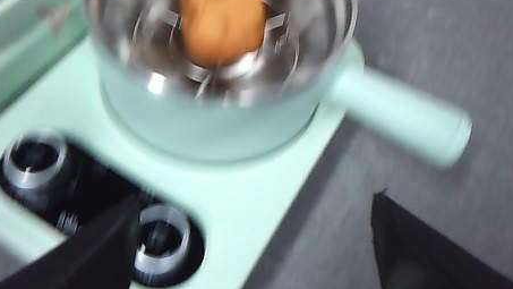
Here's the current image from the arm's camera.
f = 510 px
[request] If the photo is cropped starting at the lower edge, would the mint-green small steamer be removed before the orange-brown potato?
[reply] yes
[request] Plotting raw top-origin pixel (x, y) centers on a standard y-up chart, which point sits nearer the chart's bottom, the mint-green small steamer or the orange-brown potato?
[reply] the orange-brown potato
